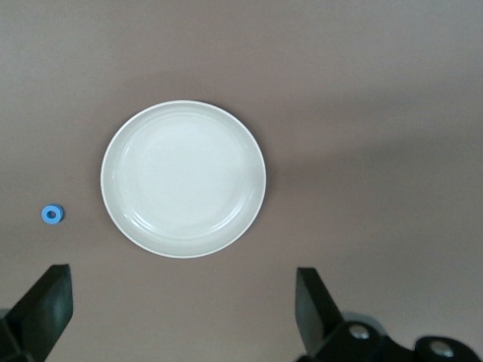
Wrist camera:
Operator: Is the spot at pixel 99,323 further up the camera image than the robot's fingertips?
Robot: No.
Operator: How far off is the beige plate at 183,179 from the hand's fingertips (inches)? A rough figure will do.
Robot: 12 inches in a straight line.
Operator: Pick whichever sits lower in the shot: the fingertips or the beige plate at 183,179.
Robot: In the shot, the fingertips appear lower than the beige plate at 183,179.
